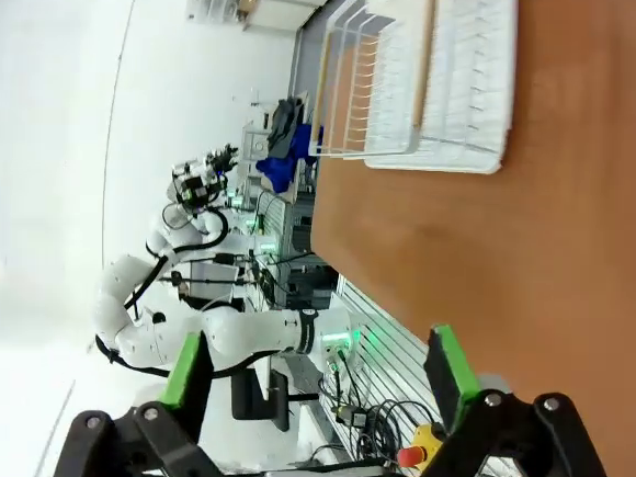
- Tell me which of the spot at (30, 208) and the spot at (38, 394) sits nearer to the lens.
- I'd say the spot at (38, 394).
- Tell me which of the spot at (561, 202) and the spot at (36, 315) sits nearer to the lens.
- I'd say the spot at (561, 202).
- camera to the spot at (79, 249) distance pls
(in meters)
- The depth is 3.54 metres.
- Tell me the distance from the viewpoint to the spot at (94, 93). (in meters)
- Maybe 3.30 metres.
